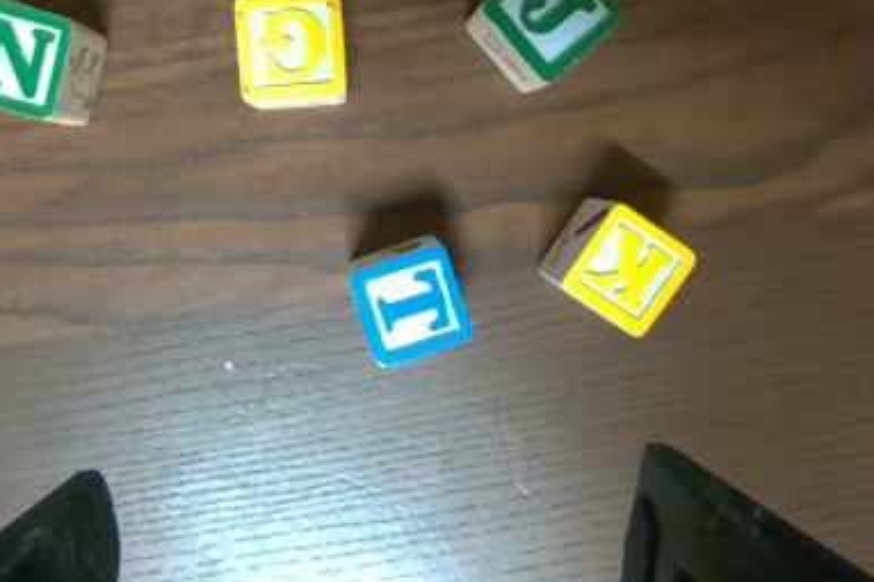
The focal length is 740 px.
the block located at 548,17 L/R of the jaws: right
the block located at 548,17 observed depth: 20.9 cm
lateral move to align with the blue-faced cube located at 405,281: right 1.4 cm
Fingers up or down in cam image for the yellow cube located at 288,21: up
forward gap from the gripper tips along the gripper's pointing direction to the blue-faced cube located at 405,281: 12.3 cm
the yellow cube located at 288,21 lateral displacement from the jaws: left 2.0 cm
